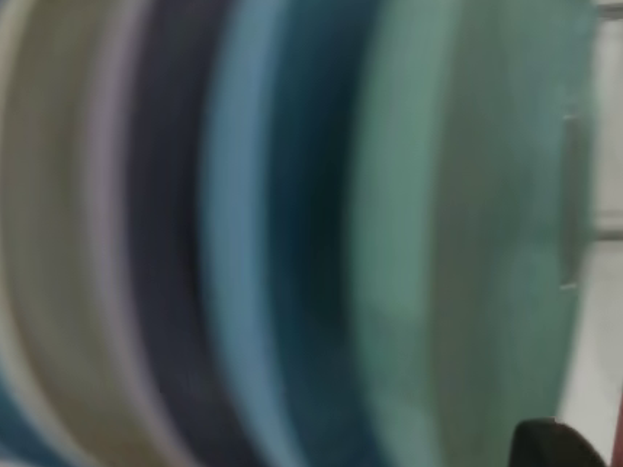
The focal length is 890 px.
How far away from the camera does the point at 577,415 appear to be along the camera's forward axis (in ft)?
1.295

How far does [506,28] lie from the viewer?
0.208 meters

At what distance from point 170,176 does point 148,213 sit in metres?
0.011

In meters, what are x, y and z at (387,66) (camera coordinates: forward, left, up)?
(0.189, -0.016, 0.035)

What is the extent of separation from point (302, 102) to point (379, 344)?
0.057 metres

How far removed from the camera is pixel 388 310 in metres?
0.197

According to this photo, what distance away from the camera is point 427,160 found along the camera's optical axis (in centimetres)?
18.4

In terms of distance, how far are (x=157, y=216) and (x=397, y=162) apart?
0.198 feet

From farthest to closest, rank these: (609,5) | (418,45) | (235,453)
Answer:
(609,5)
(235,453)
(418,45)

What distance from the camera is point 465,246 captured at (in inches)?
7.86

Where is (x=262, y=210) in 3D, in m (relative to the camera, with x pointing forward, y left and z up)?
(0.196, 0.011, 0.005)

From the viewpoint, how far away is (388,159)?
18.8 centimetres

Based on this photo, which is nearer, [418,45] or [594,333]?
[418,45]

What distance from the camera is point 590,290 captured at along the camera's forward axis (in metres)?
0.376

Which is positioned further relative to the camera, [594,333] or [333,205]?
[594,333]

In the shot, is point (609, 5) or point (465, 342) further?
point (609, 5)

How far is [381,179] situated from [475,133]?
0.025m

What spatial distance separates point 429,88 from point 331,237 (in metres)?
0.042

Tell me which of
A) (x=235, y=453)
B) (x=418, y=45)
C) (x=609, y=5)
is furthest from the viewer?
(x=609, y=5)

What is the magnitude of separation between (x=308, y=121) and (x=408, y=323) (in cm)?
4.9

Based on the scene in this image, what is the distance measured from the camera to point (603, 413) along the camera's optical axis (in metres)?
0.392

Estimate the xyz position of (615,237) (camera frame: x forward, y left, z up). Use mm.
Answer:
(366, -121, -2)

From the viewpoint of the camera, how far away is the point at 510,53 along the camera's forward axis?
21.1 cm
